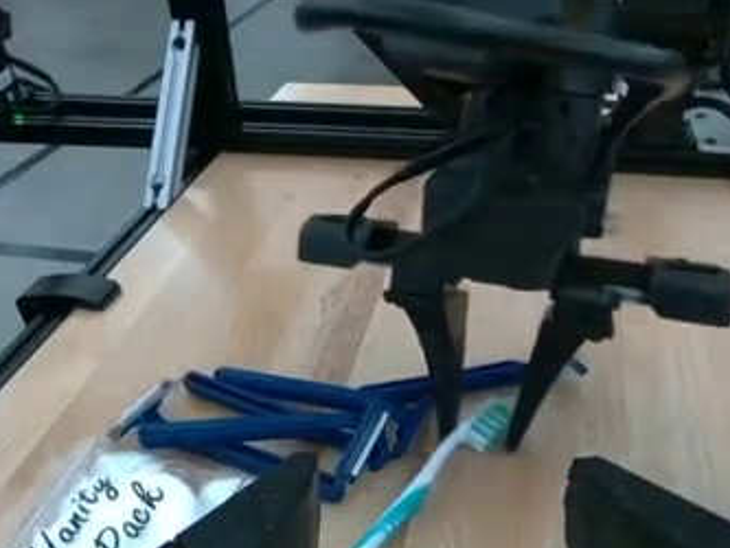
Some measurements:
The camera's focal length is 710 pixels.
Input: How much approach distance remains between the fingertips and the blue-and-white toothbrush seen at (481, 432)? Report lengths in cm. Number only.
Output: 20.7
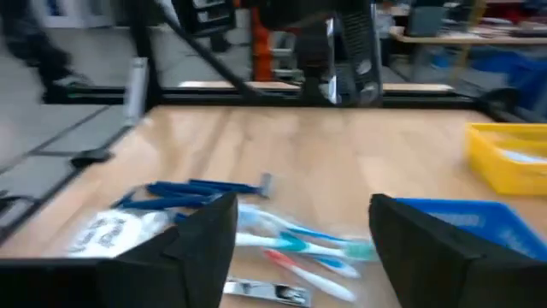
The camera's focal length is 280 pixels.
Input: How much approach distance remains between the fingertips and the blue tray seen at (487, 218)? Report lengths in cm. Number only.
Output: 12.8
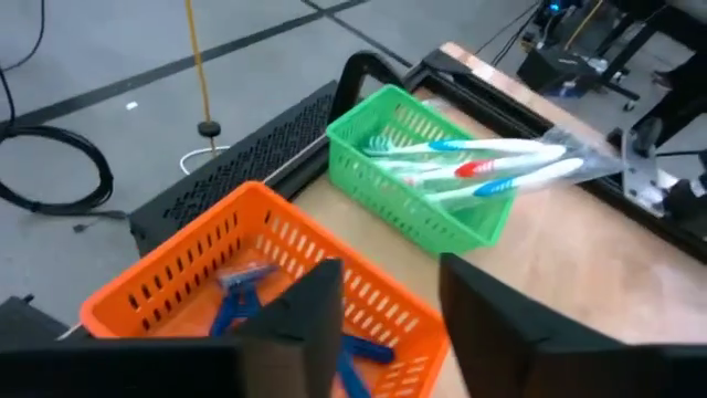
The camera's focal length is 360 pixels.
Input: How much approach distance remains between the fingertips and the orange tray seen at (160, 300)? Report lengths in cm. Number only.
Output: 5.6
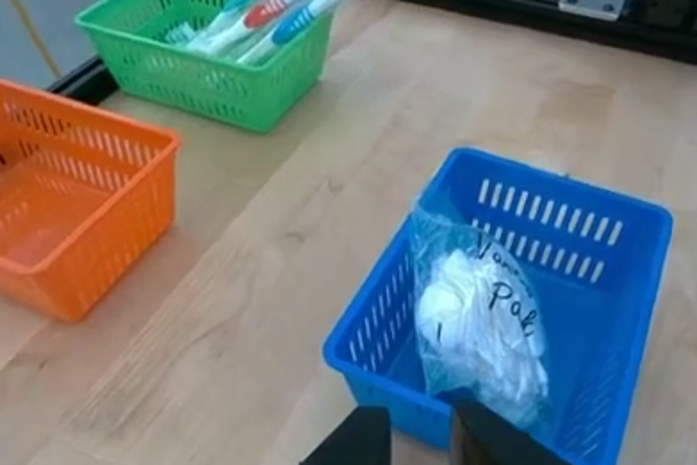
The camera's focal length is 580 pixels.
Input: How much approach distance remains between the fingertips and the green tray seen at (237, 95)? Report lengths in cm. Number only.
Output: 30.5
